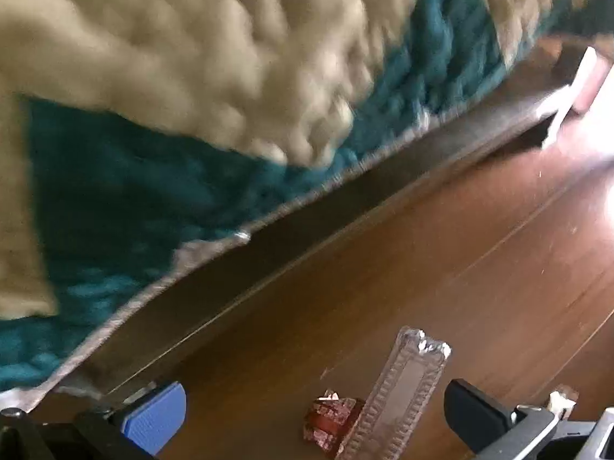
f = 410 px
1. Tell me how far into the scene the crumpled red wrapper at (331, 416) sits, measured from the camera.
33.7 cm
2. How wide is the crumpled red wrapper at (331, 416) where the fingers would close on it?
3.8 cm
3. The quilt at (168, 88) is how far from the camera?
9.8 cm
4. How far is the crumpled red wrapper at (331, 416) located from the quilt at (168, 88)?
29.6 cm
